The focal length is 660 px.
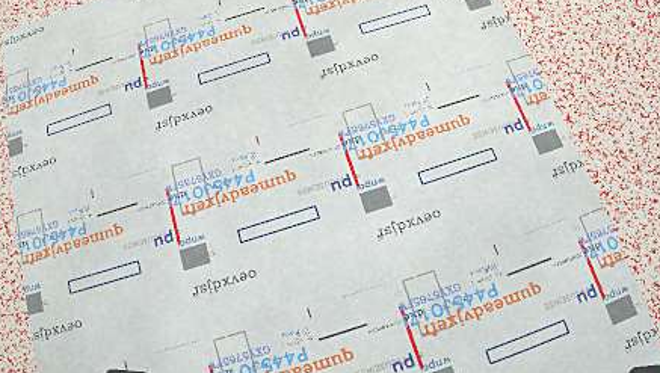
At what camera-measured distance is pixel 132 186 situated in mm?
238

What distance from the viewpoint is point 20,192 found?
24.1cm

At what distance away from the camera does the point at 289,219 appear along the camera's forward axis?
229 millimetres

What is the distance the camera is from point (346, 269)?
0.726 feet

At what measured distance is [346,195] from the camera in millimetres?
230

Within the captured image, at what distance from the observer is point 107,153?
24.4 cm

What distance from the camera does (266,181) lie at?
0.769 ft

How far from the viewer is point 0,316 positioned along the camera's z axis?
22.4 centimetres
